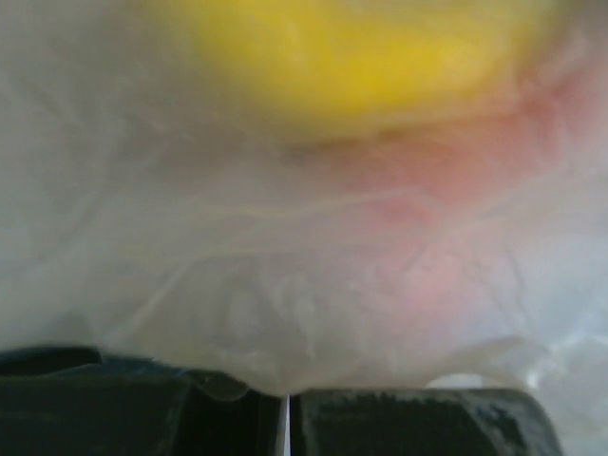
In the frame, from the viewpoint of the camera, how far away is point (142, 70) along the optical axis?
0.359 ft

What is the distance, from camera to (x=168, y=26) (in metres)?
0.105

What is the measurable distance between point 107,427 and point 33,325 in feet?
0.493

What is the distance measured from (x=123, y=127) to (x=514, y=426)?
0.119m

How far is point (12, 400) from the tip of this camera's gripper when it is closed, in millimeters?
118

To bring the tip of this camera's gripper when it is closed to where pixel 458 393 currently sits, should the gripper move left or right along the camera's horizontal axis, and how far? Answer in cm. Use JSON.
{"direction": "right", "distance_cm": 1.7}

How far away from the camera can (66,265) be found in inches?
5.57

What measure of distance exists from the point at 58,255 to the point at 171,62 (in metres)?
0.076

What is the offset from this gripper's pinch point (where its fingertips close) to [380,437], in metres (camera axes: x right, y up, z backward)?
(0.010, 0.010, 0.119)

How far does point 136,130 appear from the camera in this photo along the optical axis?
0.397 ft

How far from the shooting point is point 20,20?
8.9cm

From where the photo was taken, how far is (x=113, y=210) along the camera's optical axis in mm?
136

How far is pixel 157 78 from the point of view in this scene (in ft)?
0.371

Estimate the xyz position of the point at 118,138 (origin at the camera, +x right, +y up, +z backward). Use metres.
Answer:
(-0.054, 0.026, -0.120)

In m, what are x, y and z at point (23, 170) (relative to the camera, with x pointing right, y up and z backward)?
(-0.076, 0.016, -0.112)

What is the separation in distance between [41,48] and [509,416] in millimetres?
113

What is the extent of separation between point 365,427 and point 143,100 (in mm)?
111

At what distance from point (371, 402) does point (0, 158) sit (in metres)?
0.116

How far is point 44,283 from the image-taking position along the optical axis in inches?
5.59

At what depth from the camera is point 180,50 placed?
111 mm

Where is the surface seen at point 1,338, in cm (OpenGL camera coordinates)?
(-11.0, -4.0, -14.9)
